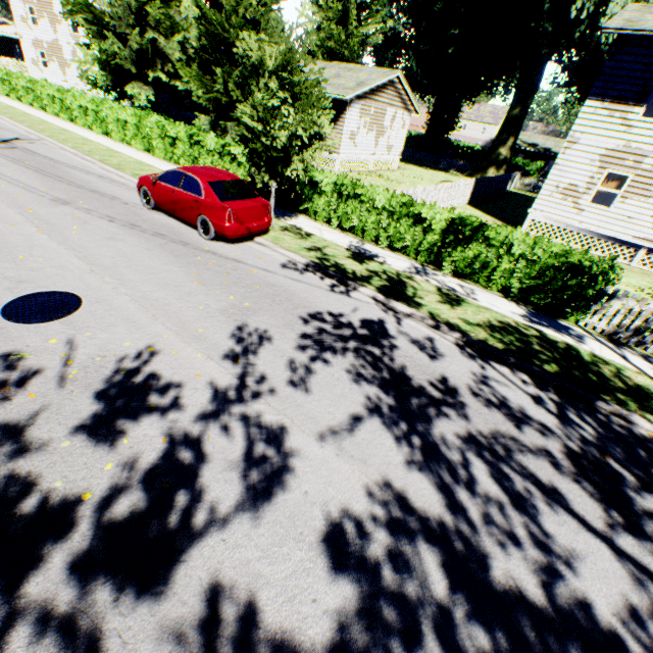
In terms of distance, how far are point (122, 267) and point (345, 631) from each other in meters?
7.77

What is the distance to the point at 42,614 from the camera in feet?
8.75

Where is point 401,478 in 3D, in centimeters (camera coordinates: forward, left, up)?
(425, -98, -197)

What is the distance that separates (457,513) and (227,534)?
2.70 metres

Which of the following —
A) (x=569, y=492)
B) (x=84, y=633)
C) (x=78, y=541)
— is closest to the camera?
(x=84, y=633)

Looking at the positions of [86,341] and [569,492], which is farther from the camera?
[86,341]

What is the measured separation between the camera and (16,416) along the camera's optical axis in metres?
4.05

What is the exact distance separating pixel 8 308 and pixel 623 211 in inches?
861

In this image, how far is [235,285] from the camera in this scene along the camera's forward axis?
25.2 feet

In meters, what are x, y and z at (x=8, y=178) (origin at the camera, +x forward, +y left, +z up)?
(11.04, 10.75, 5.02)

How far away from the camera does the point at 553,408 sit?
5.96m

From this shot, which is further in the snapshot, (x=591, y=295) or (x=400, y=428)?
(x=591, y=295)

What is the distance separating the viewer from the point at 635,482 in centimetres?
488

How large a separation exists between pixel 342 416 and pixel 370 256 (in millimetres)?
6719

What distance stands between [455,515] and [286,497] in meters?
2.06

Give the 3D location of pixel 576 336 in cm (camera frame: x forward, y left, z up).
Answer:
(830, -637, -25)

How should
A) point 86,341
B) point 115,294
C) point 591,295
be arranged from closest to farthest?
point 86,341 < point 115,294 < point 591,295

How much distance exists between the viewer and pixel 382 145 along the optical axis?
1071 inches

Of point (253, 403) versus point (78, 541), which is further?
point (253, 403)

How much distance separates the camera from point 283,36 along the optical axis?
8258 millimetres

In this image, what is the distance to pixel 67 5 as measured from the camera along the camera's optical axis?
22.1 m

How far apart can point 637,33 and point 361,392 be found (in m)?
17.6

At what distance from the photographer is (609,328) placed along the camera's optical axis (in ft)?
28.1
